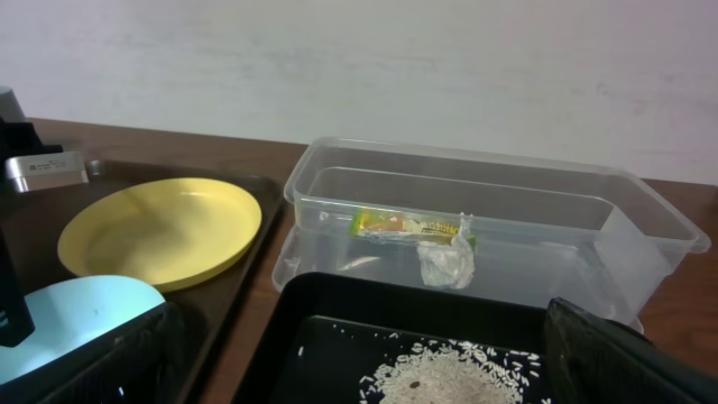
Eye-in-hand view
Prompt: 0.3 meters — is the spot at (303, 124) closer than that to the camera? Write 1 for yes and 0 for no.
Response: 0

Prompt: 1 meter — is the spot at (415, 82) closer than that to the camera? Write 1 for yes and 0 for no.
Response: 1

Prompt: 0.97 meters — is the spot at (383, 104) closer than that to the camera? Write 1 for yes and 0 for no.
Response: 1

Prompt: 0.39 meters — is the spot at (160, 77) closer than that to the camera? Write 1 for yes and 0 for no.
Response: 0

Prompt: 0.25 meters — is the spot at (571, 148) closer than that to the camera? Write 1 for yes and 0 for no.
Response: 0

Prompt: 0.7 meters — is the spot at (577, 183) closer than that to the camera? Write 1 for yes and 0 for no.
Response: 1

